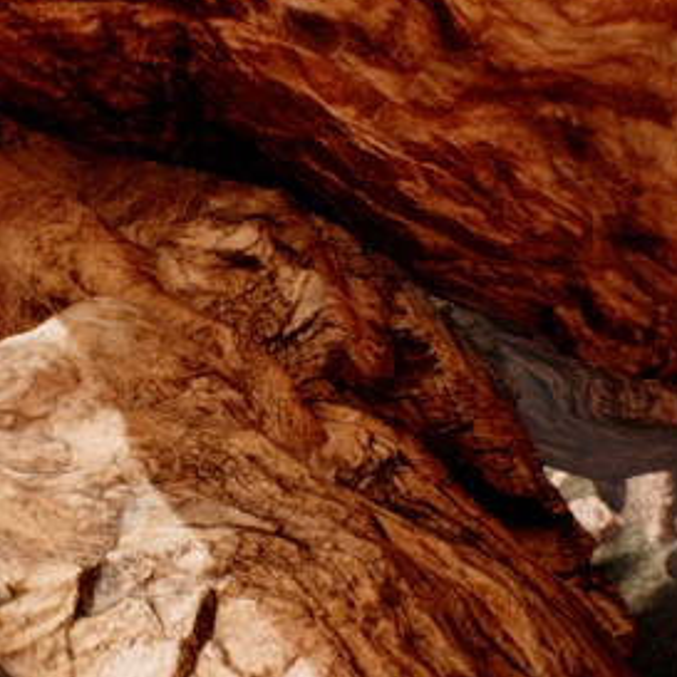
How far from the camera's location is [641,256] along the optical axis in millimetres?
12255

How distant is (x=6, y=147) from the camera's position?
1779cm

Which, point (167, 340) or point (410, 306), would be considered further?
point (410, 306)

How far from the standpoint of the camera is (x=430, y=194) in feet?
44.5

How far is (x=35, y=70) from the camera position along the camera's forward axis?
16.1 meters

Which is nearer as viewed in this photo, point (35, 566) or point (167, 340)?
point (35, 566)

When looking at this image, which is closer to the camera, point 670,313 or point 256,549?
point 256,549

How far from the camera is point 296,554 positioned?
278 inches

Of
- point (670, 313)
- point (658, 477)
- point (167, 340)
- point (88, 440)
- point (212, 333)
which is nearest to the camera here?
point (88, 440)

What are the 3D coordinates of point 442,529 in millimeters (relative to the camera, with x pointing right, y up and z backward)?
(1311, -2564, -10603)

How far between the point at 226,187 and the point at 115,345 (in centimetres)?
689

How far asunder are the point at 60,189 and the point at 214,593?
546 inches

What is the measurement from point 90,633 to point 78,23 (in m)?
12.3

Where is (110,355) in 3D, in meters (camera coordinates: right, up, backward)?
(-3.14, -0.26, -10.45)

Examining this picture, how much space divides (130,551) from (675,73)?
328 inches

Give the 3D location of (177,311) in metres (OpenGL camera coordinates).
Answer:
(-2.51, 0.38, -11.93)

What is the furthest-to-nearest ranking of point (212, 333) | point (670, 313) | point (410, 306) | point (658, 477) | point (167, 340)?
point (658, 477) → point (410, 306) → point (670, 313) → point (212, 333) → point (167, 340)

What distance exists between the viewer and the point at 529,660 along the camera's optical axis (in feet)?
26.6

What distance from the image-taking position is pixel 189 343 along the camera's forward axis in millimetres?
11495

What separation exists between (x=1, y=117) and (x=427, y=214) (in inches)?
420

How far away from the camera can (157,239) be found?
14.5m

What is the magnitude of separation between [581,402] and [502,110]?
9311mm

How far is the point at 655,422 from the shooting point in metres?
17.8
